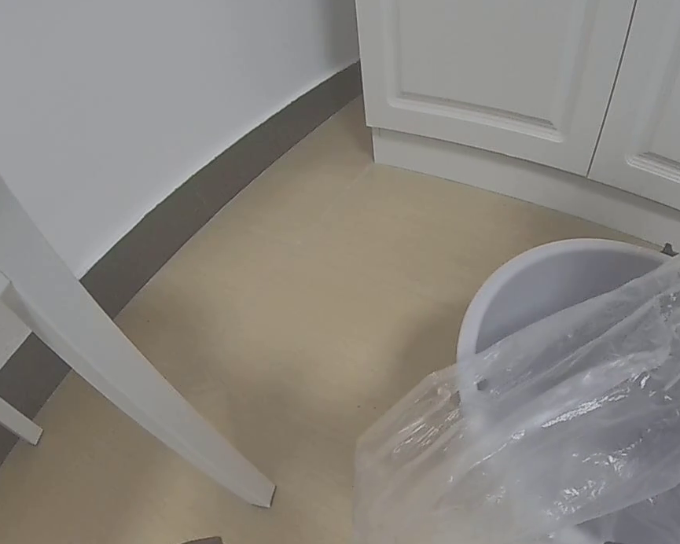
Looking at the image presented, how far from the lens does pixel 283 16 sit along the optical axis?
76.0cm

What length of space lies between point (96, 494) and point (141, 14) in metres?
0.635

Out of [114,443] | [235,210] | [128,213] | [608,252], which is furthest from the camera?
[235,210]

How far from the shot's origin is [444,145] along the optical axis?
0.696 m

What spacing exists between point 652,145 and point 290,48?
692mm

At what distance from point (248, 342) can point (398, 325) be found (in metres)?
0.203

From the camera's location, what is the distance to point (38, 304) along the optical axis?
0.159 meters

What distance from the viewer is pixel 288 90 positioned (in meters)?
0.850

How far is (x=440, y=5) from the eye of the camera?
532 millimetres

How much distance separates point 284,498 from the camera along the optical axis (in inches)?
15.24

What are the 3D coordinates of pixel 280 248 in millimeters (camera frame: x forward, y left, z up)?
(671, 97, 39)

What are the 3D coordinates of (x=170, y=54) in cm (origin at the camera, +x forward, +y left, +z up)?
(59.0, 26.5, 33.8)

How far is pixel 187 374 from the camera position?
52.2 centimetres

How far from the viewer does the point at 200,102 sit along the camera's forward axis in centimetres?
67.0

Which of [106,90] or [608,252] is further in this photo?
[106,90]

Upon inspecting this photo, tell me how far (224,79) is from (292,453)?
24.51 inches

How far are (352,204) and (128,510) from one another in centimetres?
57.6

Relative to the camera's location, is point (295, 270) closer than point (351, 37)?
Yes

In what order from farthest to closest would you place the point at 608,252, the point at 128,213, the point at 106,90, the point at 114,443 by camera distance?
the point at 128,213 > the point at 106,90 > the point at 114,443 > the point at 608,252

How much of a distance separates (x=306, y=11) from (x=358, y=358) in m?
0.736

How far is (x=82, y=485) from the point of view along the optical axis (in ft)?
1.401

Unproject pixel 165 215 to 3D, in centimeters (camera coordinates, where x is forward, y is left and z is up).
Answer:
(67.4, 29.2, 9.9)

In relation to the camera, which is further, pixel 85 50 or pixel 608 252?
pixel 85 50
